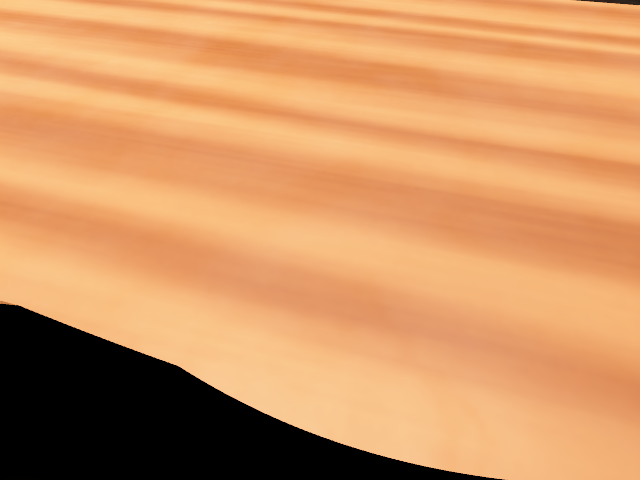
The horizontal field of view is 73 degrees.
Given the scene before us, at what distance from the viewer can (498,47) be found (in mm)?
274

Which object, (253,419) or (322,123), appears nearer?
(253,419)

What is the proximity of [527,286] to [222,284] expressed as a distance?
0.10 m

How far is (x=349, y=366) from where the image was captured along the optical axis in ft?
0.41

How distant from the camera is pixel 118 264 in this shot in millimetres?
154

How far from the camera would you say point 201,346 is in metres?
0.13

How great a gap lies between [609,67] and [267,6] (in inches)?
9.21

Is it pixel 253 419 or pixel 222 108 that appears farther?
pixel 222 108

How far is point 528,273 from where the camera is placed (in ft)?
0.49

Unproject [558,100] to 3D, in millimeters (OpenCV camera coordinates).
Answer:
(125, -73, 228)

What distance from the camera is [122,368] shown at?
20 mm

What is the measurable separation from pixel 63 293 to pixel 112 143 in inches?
3.49

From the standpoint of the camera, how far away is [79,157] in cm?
19.9

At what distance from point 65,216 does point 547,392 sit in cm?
17.8

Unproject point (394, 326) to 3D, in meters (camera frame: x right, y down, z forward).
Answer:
(0.023, 0.027, 0.135)

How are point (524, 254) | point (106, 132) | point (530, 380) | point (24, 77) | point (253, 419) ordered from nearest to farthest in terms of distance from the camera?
point (253, 419), point (530, 380), point (524, 254), point (106, 132), point (24, 77)

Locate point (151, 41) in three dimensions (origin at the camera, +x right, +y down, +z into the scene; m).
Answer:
(-0.111, -0.131, 0.287)

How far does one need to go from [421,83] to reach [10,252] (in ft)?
0.69

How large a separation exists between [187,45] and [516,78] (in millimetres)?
203

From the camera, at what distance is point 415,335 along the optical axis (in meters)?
0.13

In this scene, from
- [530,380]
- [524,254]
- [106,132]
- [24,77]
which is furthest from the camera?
[24,77]

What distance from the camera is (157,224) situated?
0.17 metres

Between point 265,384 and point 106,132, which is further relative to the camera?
point 106,132
